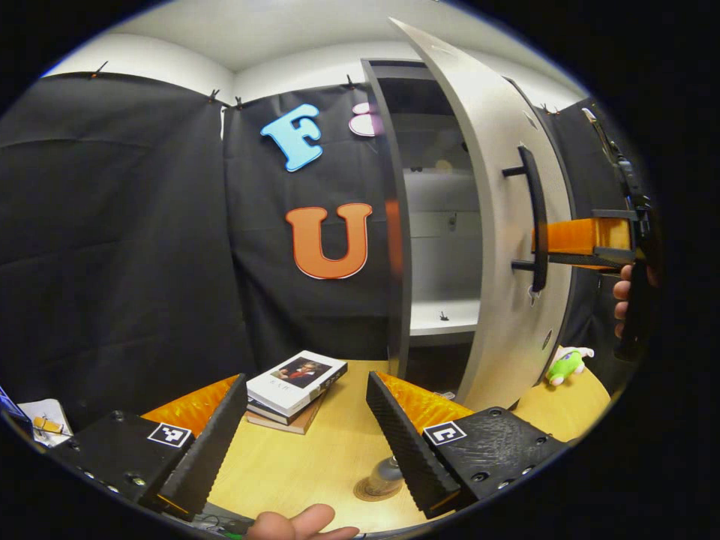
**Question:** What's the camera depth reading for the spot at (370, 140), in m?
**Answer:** Roughly 0.771 metres.

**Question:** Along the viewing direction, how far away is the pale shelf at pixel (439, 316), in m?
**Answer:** That's 0.440 metres.

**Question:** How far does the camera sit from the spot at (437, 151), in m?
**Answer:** It's 0.583 metres away.

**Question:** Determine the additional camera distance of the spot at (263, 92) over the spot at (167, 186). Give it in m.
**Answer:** It's 0.197 metres deeper.

